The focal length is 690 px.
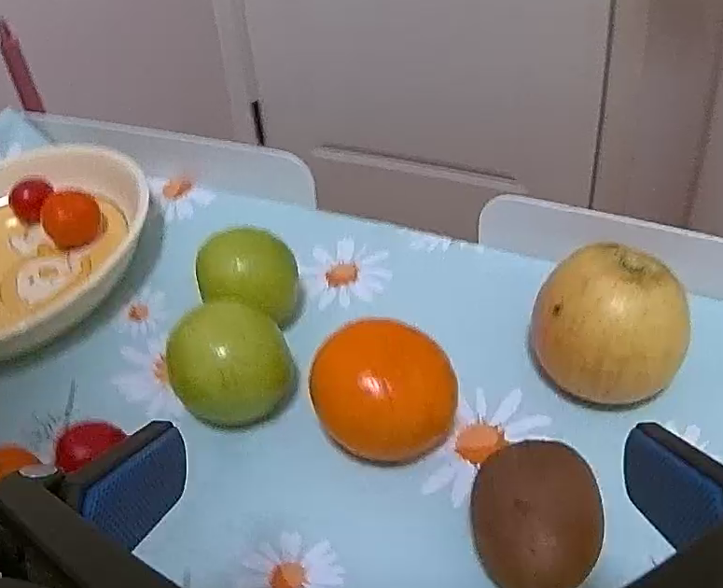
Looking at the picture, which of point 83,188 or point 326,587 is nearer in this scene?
point 326,587

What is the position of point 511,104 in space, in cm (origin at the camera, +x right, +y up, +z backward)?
(28.5, 36.2, -127.3)

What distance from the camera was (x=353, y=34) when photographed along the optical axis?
1.317 metres

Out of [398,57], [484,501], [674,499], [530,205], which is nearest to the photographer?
[674,499]

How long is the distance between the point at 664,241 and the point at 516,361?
10.2 cm

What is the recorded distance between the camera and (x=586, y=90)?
118.6 centimetres

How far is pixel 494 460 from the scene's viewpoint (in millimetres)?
259

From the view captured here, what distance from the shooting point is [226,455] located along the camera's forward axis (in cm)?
30.2

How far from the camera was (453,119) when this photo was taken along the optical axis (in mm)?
1353

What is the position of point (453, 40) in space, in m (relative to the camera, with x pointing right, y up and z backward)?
(0.171, 0.474, -1.239)

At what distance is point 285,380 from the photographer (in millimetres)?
302

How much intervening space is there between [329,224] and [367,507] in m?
0.192

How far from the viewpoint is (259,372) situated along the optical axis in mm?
292

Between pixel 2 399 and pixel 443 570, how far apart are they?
0.243 meters

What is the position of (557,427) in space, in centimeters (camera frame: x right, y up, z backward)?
(8.7, -6.0, -29.9)

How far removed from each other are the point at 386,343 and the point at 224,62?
53.12 inches

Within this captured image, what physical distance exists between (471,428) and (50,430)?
20.4 centimetres

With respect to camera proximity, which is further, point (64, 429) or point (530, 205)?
point (530, 205)

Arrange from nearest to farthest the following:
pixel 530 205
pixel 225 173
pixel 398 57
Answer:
pixel 530 205 → pixel 225 173 → pixel 398 57

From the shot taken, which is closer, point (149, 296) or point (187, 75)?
point (149, 296)

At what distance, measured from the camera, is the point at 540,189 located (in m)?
1.378

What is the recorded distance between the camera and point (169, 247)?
0.418 m

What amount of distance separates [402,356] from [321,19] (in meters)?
1.198
